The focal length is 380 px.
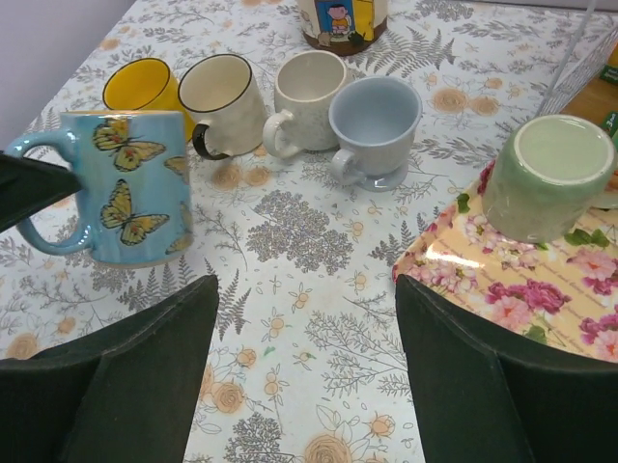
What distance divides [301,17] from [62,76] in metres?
0.45

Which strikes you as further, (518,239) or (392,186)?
(392,186)

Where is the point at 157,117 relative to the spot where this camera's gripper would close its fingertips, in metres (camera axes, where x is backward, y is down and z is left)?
(-0.114, -0.102, 0.104)

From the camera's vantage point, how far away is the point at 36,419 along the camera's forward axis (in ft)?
0.18

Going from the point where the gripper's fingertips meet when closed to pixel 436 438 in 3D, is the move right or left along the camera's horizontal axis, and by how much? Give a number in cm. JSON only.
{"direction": "right", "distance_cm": 3.6}

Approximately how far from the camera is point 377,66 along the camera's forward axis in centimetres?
50.5

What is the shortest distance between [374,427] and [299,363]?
0.09 meters

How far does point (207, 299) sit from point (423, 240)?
0.929 ft

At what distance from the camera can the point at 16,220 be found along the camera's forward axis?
229 mm

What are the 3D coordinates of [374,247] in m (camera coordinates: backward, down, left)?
(-0.395, 0.012, -0.067)

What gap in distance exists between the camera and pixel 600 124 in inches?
15.31

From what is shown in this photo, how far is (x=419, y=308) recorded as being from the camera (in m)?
0.12

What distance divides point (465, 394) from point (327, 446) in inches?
11.15

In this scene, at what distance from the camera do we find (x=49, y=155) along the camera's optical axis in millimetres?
547

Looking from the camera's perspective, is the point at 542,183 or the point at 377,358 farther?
the point at 377,358

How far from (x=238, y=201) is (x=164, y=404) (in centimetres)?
37.0

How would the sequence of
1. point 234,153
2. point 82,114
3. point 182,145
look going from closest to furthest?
point 82,114 < point 182,145 < point 234,153

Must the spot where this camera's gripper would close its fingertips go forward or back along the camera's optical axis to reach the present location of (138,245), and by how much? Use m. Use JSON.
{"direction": "forward", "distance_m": 0.131}

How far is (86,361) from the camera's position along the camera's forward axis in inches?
2.62

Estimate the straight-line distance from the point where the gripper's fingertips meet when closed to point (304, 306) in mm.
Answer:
238

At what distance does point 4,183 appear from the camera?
22.1 centimetres

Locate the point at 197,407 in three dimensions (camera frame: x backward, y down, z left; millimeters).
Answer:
(-359, 164, 106)

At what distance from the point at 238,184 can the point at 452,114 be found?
10.64 inches

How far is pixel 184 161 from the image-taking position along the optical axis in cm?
29.6

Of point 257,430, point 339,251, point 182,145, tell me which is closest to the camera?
point 182,145

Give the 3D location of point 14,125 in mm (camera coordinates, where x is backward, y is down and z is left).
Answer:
(-620, -182, 487)

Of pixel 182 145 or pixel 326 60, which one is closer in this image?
pixel 182 145
